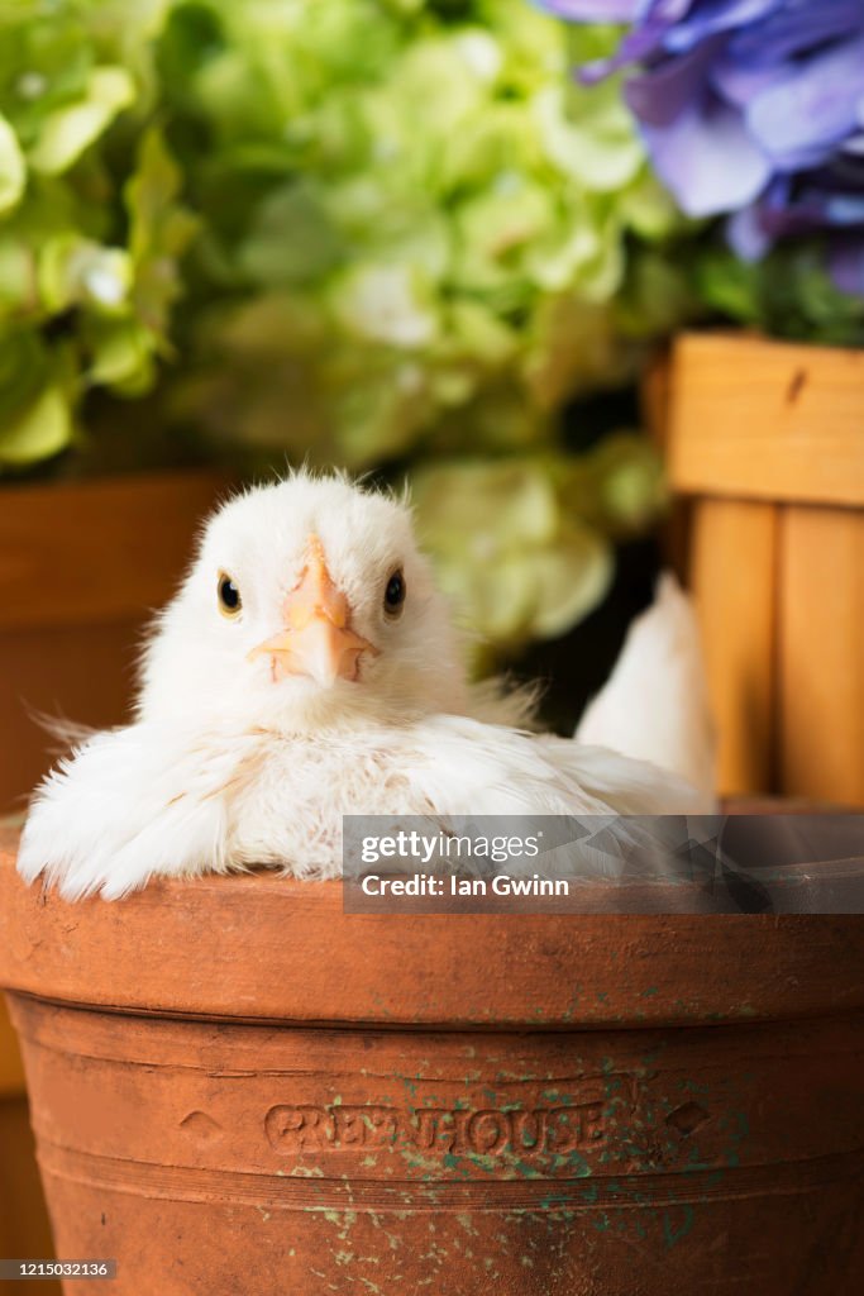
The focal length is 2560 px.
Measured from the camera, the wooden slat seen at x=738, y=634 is 49 centimeters away.
